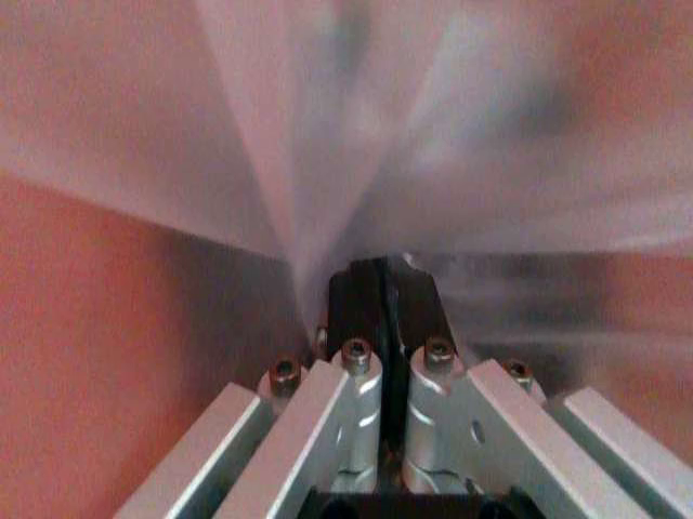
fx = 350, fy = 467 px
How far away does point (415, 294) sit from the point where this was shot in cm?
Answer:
9.9
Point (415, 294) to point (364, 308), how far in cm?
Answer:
2.0
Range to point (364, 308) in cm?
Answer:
8.6
